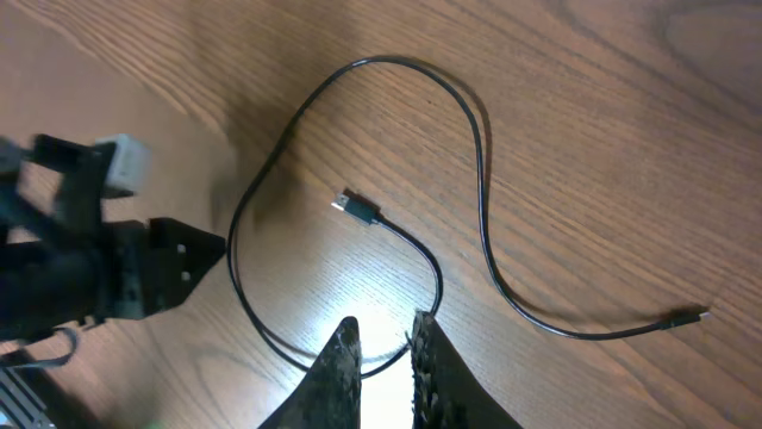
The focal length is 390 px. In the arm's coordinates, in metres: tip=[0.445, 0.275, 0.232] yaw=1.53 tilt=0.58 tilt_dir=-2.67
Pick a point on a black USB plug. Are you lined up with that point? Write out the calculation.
Black USB plug: pixel (350, 203)
Where the gripper would land: (465, 275)
Error right in the image ≈ -0.101 m
Error up in the image ≈ 0.061 m
Image right, in the arm's axes = (cos(yaw), sin(yaw)) = (cos(1.53), sin(1.53)) = (0.041, 0.999)
Image up, in the arm's axes = (-sin(yaw), cos(yaw)) = (-0.999, 0.041)
Move = error right × image right + error up × image up = -0.101 × (0.041, 0.999) + 0.061 × (-0.999, 0.041) = (-0.065, -0.098) m
New position = tip + move = (0.445, 0.275) + (-0.065, -0.098) = (0.380, 0.177) m
Distance to move = √((-0.065)² + (-0.098)²) = 0.118 m
Lined up (within 0.02 m)? 0.118 ≥ 0.02, so no
